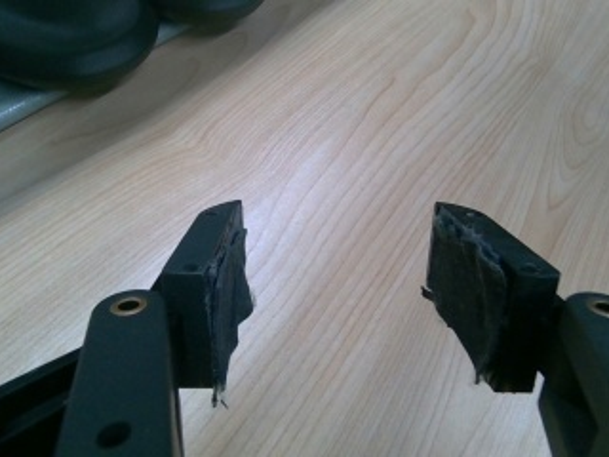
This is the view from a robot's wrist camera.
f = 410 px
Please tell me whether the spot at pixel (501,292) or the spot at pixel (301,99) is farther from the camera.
the spot at pixel (301,99)
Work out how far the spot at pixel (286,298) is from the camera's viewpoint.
0.186 m
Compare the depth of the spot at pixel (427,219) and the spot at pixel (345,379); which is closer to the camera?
the spot at pixel (345,379)
